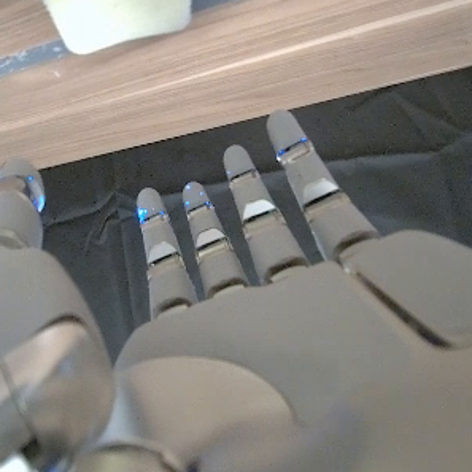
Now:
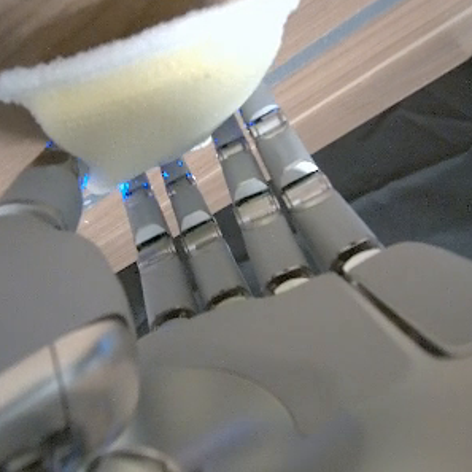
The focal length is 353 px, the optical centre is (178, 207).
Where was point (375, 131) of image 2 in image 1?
[365, 105]
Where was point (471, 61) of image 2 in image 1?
out of view
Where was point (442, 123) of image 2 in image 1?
[427, 118]
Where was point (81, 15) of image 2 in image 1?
out of view
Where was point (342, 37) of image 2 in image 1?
out of view
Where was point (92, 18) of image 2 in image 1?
out of view
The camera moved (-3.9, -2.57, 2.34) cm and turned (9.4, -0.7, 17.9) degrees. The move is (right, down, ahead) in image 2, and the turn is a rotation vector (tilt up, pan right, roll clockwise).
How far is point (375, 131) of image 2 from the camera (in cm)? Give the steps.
In image 1: (365, 105)
Lens distortion: small, but non-square pixels can throw off triangulation
Depth by eye ~ 42.6 cm
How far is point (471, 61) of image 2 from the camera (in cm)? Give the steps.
In image 1: out of view, so can't triangulate
Depth by eye ~ 40.6 cm
